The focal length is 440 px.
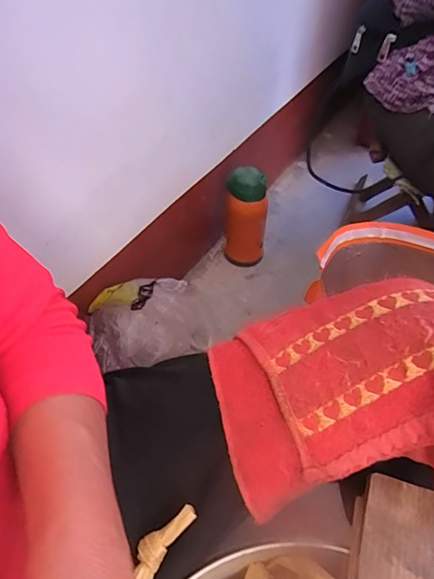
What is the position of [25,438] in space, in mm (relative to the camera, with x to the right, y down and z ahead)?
(-108, 84, 240)

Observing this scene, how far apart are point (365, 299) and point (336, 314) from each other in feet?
0.078

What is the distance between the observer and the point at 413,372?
293mm

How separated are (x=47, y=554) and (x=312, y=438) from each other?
0.189m

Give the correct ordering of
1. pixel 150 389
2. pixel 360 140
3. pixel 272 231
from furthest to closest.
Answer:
pixel 360 140, pixel 272 231, pixel 150 389

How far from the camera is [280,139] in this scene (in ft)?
3.437

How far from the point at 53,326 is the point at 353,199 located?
2.954 ft

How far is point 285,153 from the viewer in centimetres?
107.2

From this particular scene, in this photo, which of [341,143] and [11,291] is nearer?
[11,291]

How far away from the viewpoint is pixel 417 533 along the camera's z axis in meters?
0.323

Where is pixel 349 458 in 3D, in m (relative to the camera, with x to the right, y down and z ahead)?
(0.093, 0.119, 0.307)

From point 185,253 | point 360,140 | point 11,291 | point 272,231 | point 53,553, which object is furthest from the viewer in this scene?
point 360,140

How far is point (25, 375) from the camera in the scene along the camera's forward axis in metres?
0.259

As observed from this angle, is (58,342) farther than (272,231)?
No

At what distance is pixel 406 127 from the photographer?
73.1 centimetres

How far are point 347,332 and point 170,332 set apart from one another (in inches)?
16.64

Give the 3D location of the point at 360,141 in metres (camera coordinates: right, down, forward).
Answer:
(0.373, -0.384, 1.189)

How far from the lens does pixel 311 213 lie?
1055 millimetres

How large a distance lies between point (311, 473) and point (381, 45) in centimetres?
71.6

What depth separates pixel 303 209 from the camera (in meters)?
1.072

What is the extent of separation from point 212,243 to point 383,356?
0.705 metres

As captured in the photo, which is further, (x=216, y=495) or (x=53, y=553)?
(x=216, y=495)

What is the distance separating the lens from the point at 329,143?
1328mm
